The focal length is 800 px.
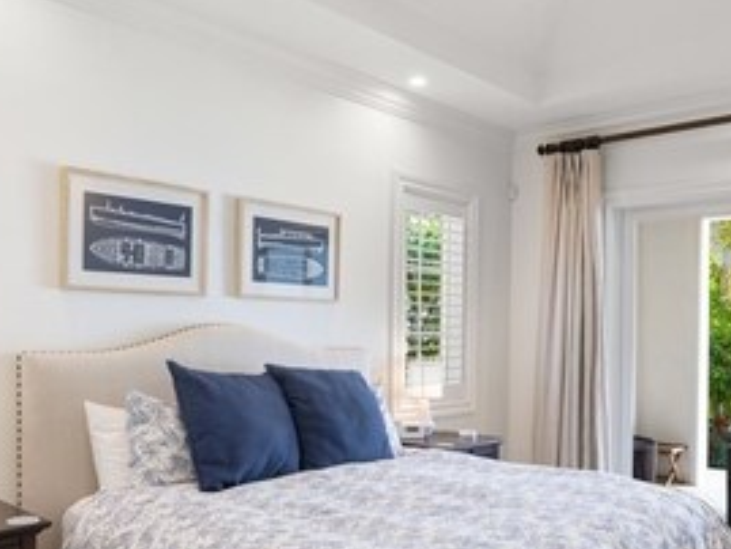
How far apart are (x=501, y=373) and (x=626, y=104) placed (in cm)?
205

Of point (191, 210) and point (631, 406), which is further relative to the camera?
point (631, 406)

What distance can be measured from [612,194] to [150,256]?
3207 millimetres

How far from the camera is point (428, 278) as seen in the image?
17.5ft

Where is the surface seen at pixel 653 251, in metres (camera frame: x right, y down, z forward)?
(1.99, -0.14, 5.49)

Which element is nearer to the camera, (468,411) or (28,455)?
(28,455)

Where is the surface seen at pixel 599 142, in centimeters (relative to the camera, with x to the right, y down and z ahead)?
(160, -88, 552)

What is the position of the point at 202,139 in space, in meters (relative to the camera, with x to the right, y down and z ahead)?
(-0.80, -0.65, 4.09)

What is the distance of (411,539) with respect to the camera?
2.34m

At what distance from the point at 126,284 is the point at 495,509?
2.01 m

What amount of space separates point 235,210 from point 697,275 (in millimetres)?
3086

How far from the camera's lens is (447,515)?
2.65 metres

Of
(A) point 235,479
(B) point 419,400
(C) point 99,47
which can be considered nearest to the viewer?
(A) point 235,479

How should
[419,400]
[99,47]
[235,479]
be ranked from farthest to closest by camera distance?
[419,400] → [99,47] → [235,479]

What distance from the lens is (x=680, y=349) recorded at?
210 inches

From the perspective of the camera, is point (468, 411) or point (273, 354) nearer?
point (273, 354)

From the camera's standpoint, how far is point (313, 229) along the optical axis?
4555 mm

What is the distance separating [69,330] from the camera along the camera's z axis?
140 inches

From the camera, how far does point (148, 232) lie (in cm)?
383

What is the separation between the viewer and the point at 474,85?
4.97 metres

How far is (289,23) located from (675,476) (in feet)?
12.5

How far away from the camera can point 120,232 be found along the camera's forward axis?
373 centimetres

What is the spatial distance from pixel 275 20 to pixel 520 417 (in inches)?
129
